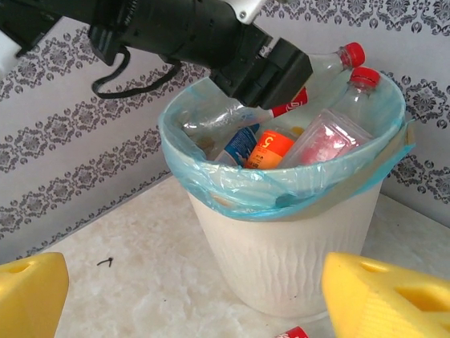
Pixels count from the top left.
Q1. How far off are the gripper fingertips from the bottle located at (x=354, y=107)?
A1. 35.2 cm

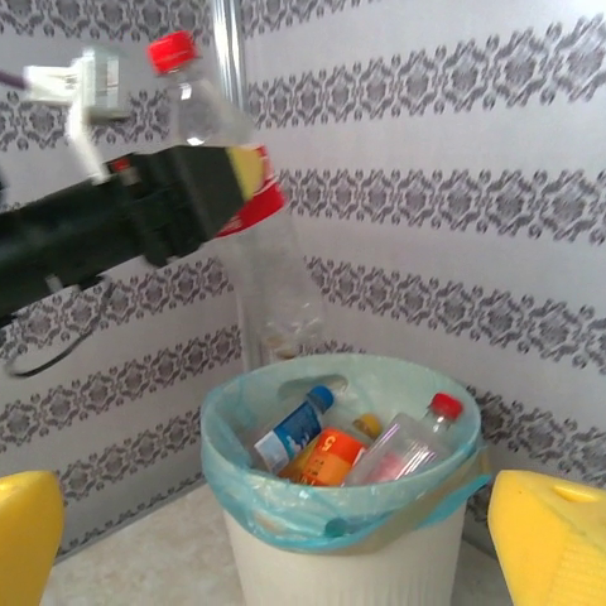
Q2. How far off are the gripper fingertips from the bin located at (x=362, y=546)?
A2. 33.5 cm

